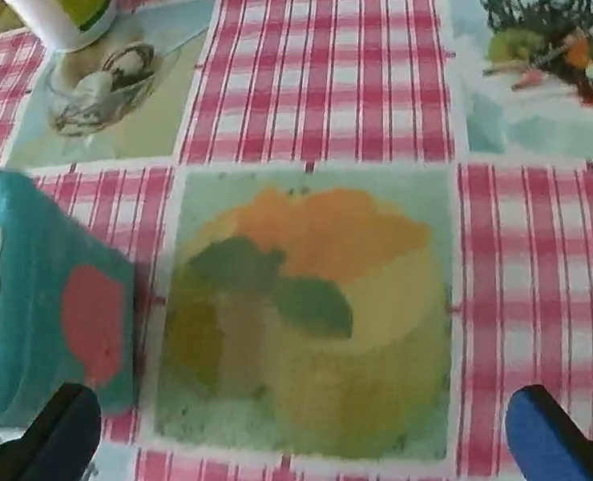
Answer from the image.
- What's the distance from my viewpoint to the spot at column 43, row 342?
- 12.6 centimeters.
- Looking at this photo, what's the depth of the spot at column 571, row 239?
- 17.4 centimeters.
- Could you estimate how far the spot at column 345, row 167 is from the camera?
- 20.3 centimeters.
- What is the depth value of the spot at column 284, row 114?
- 22.0 centimeters.
